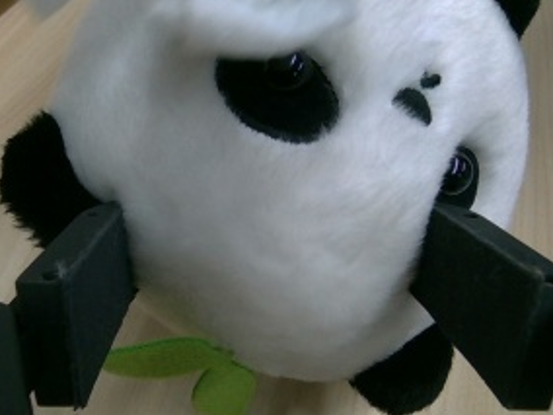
Judging by eye, the point at column 378, row 28 is 0.07 metres from the camera.
A straight line from the point at column 221, row 382 to the point at column 427, row 322 would be 0.05 metres long.
The camera sees the point at column 57, row 322 at a depth of 0.06 metres.
The point at column 187, row 306 sits 0.08 metres from the camera.
Comparing how far the point at column 221, row 382 and the point at column 258, row 164 are from the camera, the nearer is the point at column 258, row 164.
Going straight from the point at column 57, row 322 to the point at column 378, row 28 covers 0.07 metres.
